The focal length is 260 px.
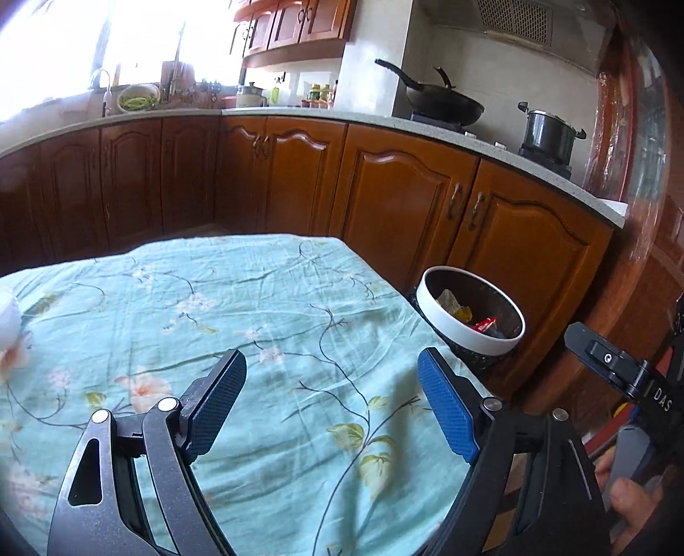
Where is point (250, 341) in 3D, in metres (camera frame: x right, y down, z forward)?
(-0.087, 0.067, 0.280)

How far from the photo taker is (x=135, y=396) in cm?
18.1

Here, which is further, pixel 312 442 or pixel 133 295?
pixel 133 295

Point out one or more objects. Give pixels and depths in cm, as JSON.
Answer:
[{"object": "tablecloth", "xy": [256, 299], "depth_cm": 34.5}, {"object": "trash bin", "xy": [465, 337], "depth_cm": 31.5}]

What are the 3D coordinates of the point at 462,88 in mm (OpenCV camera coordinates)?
(649, -939, 909)

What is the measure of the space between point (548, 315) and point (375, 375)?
67.9cm

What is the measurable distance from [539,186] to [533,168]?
57 millimetres

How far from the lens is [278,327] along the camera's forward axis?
1.005ft

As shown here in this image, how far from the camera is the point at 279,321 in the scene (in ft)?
1.036

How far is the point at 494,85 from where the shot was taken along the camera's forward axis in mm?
800

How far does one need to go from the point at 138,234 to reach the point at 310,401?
1.473m

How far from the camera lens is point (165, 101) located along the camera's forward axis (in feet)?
3.788

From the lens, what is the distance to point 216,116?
1.206m

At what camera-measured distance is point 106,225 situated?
3.279ft

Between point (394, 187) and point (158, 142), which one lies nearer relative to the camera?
point (394, 187)

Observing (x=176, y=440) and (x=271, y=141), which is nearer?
(x=176, y=440)

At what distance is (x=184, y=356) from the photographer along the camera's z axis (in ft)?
0.780

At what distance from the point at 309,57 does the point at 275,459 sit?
1.972 metres
